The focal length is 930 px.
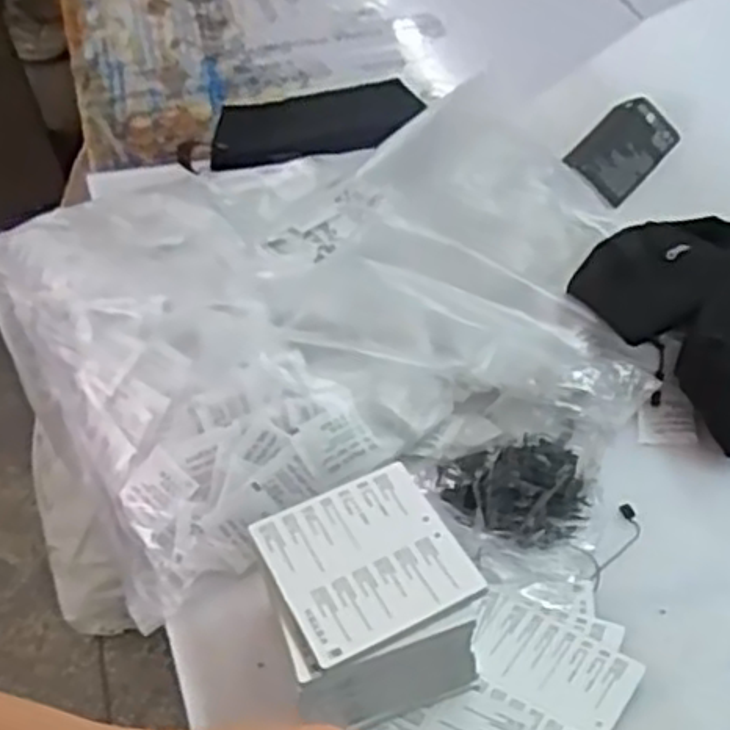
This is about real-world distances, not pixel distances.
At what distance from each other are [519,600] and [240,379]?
0.702ft

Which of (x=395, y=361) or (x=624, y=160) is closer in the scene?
(x=395, y=361)

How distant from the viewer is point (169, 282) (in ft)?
2.143

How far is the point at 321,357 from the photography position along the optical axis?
0.600 m

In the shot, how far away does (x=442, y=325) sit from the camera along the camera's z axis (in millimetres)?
604

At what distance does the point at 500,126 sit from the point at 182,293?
337mm

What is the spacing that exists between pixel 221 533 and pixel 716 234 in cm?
43.9

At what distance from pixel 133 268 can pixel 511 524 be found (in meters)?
0.320

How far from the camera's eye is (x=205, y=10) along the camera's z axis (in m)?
1.149

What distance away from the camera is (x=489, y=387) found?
2.012 ft

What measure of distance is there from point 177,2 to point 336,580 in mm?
891

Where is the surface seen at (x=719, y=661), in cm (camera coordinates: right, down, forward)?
(20.0, 16.8, 48.6)

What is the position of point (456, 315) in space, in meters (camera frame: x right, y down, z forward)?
(0.061, -0.030, 0.606)

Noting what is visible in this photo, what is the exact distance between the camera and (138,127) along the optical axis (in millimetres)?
964

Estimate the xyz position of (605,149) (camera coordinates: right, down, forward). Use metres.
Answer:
(0.208, -0.181, 0.803)

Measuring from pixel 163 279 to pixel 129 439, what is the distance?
0.123m

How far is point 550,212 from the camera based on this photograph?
0.740 metres

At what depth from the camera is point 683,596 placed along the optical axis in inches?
20.30

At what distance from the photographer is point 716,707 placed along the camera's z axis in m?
0.467
